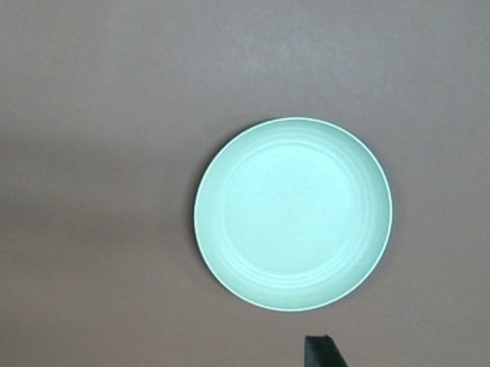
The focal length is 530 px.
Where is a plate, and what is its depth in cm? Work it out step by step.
Location: (292, 204)
Edge pixels: (194, 214), (391, 214)
Size in the image = 391 − 194 = 197 px
Real size ≈ 22.5 cm
Distance = focal length × real size ÷ size in the image = 530 × 22.5 ÷ 197 = 60.5 cm
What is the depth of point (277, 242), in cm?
61.2
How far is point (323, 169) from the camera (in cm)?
60.3
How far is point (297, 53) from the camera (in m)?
0.589
